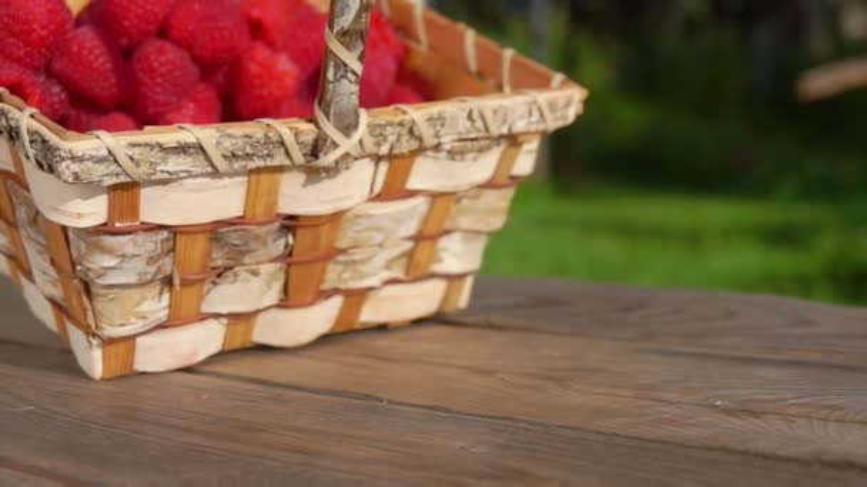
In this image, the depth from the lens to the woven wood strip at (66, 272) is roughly 47 cm.
